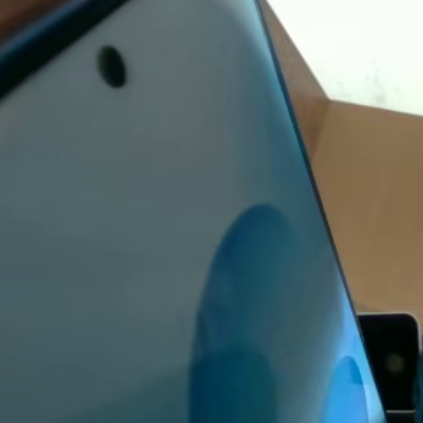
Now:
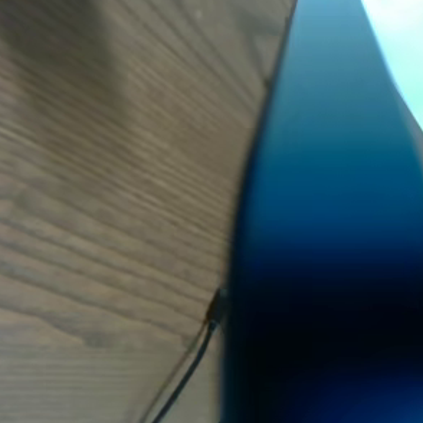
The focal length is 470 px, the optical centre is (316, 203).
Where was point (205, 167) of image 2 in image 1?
out of view
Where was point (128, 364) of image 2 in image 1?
out of view
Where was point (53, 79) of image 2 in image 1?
out of view
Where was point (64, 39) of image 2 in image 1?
out of view
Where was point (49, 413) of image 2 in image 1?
out of view
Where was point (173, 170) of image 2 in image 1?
out of view
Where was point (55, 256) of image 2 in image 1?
out of view
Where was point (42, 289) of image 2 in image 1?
out of view
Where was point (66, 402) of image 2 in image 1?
out of view
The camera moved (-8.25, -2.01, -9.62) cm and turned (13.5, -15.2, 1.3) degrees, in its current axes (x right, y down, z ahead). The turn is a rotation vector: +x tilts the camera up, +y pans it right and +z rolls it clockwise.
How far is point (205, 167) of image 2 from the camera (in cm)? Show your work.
Same point in image 1: out of view, so can't triangulate
Depth: about 34.2 cm
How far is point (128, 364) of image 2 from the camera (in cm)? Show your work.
Same point in image 1: out of view, so can't triangulate
Depth: about 30.7 cm
